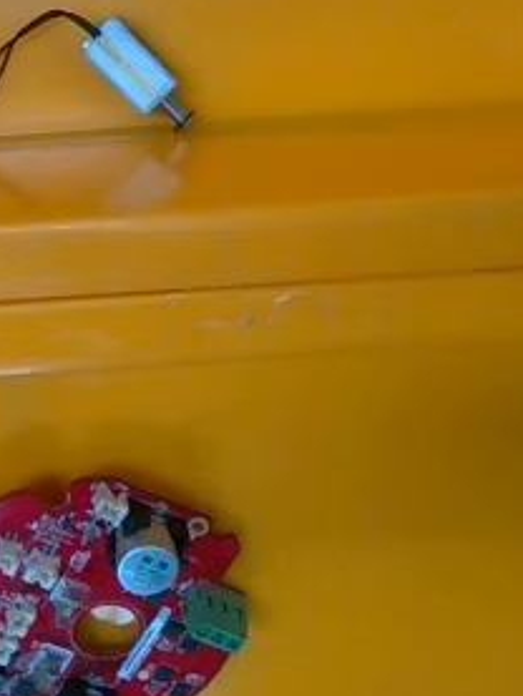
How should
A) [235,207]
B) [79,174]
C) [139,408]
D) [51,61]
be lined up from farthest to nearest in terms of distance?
[139,408] > [51,61] > [79,174] > [235,207]

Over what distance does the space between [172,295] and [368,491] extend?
0.367ft

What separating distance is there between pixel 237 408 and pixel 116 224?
95 mm

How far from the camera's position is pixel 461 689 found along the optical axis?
30.1 cm

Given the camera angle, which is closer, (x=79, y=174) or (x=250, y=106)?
(x=79, y=174)

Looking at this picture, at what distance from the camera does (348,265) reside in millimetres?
183

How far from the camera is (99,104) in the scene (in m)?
0.233

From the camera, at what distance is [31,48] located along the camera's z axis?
228 mm

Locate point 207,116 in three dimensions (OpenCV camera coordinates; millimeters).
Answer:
(-13, -55, 235)

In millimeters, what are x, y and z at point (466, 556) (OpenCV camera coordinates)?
(58, 59, 283)

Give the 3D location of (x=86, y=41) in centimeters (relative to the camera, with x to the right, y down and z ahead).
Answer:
(-3.9, -6.9, 21.9)

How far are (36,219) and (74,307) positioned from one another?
0.018m

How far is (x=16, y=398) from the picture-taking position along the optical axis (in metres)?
0.260

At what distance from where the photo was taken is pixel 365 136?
0.224 metres

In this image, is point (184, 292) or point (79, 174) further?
point (79, 174)

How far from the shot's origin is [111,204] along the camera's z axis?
0.612ft

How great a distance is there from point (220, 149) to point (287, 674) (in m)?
0.162

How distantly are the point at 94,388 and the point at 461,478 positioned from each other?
0.337 ft

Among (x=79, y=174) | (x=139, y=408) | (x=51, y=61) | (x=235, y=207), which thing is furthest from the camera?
(x=139, y=408)

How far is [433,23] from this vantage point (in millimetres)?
229

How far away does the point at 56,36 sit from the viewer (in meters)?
0.227

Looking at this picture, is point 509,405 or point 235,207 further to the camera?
point 509,405

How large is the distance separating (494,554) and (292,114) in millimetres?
137
